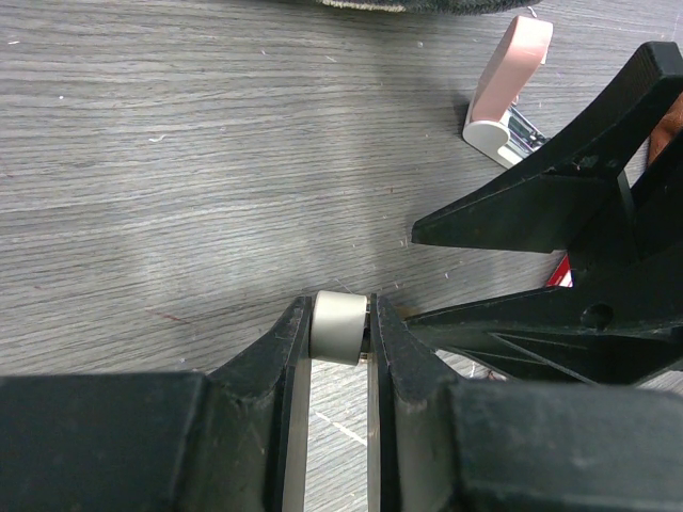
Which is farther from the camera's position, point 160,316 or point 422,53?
point 422,53

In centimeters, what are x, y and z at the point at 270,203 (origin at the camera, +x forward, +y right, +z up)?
(18.7, -3.2, 2.4)

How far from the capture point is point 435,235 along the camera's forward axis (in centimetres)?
20.9

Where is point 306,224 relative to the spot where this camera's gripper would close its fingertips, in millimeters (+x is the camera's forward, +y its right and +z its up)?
(45, -14, 32)

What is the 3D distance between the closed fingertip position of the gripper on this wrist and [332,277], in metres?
0.050

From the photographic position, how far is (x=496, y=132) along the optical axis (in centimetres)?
22.9

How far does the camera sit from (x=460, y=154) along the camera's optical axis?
0.244 metres

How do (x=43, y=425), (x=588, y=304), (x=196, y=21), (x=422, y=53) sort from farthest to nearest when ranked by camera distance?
1. (x=422, y=53)
2. (x=196, y=21)
3. (x=588, y=304)
4. (x=43, y=425)

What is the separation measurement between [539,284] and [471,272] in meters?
0.060

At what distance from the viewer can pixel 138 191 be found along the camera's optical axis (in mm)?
161

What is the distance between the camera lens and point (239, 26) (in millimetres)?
185

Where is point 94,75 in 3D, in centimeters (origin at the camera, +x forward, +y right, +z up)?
(15.6, -9.3, 6.9)

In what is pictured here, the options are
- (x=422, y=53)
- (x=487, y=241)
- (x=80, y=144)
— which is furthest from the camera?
(x=422, y=53)

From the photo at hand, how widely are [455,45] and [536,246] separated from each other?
0.429 feet

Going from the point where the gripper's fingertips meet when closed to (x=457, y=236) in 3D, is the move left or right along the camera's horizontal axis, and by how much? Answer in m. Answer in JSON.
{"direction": "right", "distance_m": 0.060}

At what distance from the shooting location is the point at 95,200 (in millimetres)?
154

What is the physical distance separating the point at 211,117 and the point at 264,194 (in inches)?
1.52

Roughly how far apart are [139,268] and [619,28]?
40.0 cm

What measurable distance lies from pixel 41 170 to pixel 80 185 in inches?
0.51

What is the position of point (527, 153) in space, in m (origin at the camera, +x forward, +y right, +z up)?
(0.252, 0.113, 0.064)

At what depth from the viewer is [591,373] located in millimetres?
154

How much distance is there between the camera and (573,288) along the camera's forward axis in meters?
0.136

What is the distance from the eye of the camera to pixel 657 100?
0.452 feet

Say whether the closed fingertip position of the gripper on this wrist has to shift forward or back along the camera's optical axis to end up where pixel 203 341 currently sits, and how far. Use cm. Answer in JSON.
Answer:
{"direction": "forward", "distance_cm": 2.0}

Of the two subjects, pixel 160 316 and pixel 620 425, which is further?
pixel 160 316

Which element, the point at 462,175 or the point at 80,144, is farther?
the point at 462,175
